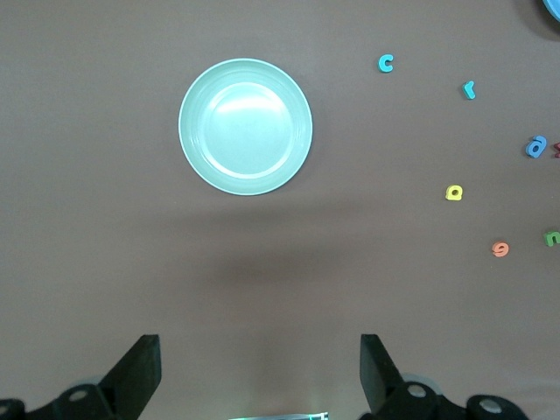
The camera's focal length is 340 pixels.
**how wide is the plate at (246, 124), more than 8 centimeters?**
Yes

